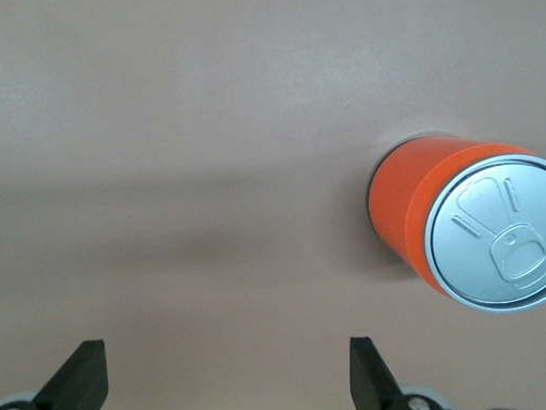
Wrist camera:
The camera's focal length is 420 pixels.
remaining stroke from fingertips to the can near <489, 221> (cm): 24.7
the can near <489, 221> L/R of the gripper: right
